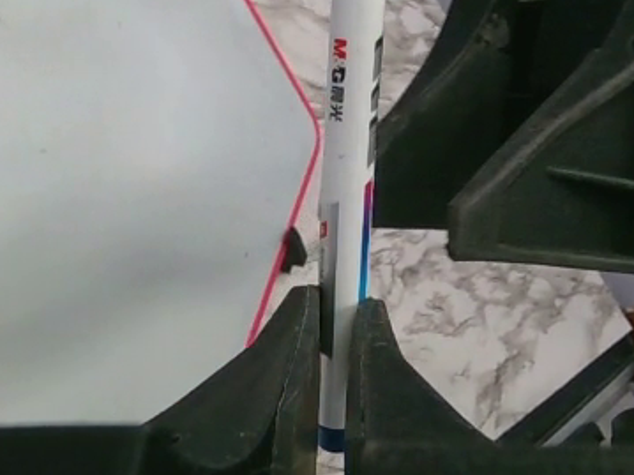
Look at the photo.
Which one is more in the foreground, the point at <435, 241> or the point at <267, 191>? The point at <267, 191>
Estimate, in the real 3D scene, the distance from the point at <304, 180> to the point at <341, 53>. 42.1cm
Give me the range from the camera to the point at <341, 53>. 12.3cm
